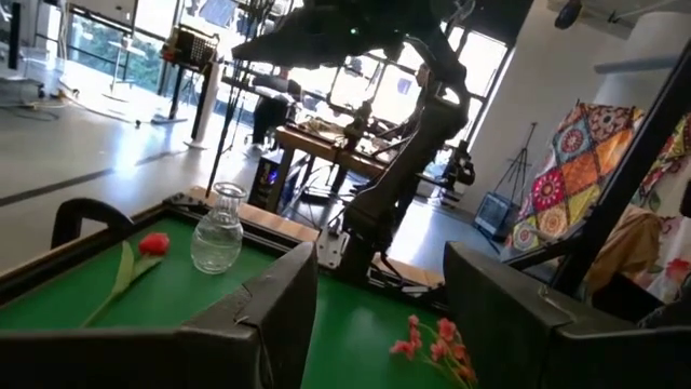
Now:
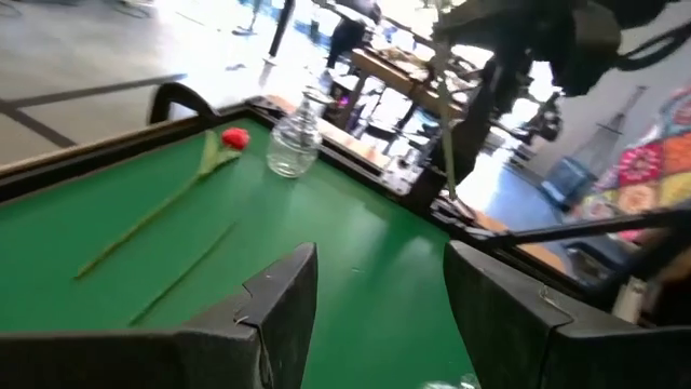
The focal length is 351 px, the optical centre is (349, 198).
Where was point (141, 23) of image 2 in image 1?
[50, 125]
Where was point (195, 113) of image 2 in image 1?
[106, 226]
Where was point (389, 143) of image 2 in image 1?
[325, 207]
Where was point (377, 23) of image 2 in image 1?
[297, 98]
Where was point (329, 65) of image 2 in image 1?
[255, 141]
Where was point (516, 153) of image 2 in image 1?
[446, 196]
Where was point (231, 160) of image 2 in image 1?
[152, 268]
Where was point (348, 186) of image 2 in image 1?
hidden
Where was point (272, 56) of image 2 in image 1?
[195, 140]
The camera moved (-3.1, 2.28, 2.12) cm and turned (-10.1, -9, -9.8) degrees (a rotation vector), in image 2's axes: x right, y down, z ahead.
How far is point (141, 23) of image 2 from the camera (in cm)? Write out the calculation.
Match in image 1: (50, 125)
Lens distortion: small
Without the rotation = (50, 125) rotated by (10.1, 9, 9.8) degrees = (140, 25)
Shift in y = 25 − 23 = 2 px, too small to triangulate
Depth ≈ 303.6 cm
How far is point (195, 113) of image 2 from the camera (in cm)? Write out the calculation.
Match in image 1: (106, 226)
Lens distortion: small
Without the rotation = (106, 226) rotated by (10.1, 9, 9.8) degrees = (182, 130)
Shift in y = 130 − 113 = 17 px
Pixels from centre = 130 − 198 = -68 px
Depth = (focal length × move down − pixels from centre × move ahead) / shift = (351 × 2.28 − (-68) × 2.12) / 17 = (800.28 − (-144.16)) / 17 = 944.44 / 17 = 55.6 cm
